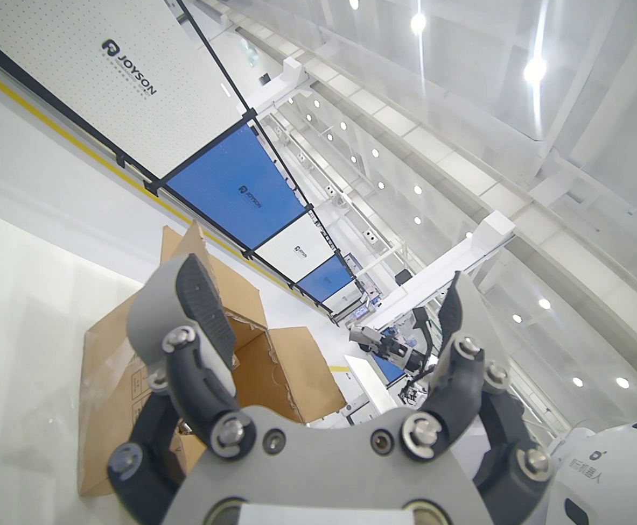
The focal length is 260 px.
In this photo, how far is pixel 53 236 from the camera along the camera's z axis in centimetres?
118.6

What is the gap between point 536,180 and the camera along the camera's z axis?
462.2 centimetres

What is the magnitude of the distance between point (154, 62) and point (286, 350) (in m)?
2.21

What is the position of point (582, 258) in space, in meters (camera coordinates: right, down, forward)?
(4.814, -0.068, 4.222)

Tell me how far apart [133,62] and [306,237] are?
278.7 centimetres

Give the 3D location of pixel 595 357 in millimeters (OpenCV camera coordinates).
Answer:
(6227, 2164, 5061)

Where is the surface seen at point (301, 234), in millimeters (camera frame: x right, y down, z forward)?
(-247, -427, 3957)

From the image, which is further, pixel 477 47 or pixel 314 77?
pixel 314 77

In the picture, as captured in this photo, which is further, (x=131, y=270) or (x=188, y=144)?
(x=188, y=144)

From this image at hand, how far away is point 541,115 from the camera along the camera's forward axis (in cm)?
378.4

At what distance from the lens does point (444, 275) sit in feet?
18.73

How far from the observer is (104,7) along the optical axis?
1.38 m

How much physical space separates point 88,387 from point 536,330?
8.89 meters

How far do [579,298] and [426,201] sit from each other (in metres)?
4.05

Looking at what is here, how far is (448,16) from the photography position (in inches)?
157.91

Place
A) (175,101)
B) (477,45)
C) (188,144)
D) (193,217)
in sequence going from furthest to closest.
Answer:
(477,45) → (193,217) → (188,144) → (175,101)

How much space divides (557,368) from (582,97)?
671.1 cm

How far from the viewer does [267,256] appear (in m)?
3.94

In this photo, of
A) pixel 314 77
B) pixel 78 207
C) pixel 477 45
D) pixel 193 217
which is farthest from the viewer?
pixel 314 77

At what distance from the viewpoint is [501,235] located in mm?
4805

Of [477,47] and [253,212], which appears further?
[477,47]

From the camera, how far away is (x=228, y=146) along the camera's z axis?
2.44 m

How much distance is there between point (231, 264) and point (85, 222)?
1.61m
